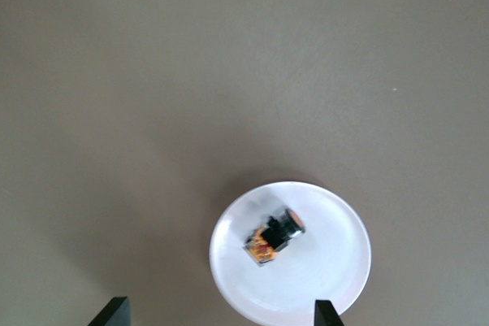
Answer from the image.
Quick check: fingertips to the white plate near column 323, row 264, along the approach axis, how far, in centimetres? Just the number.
20.7
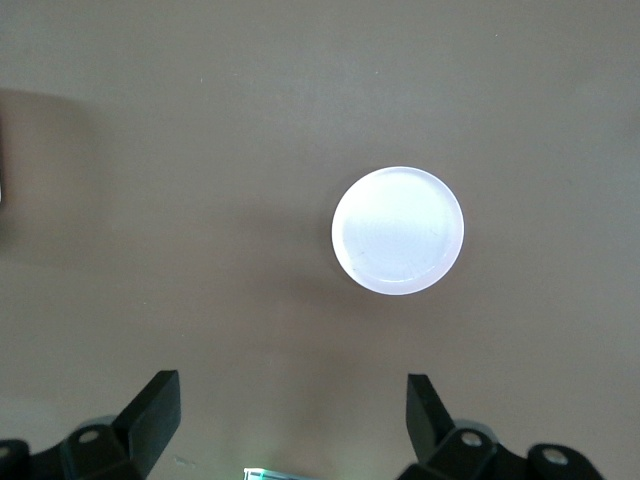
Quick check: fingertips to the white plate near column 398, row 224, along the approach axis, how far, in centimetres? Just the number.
39.8
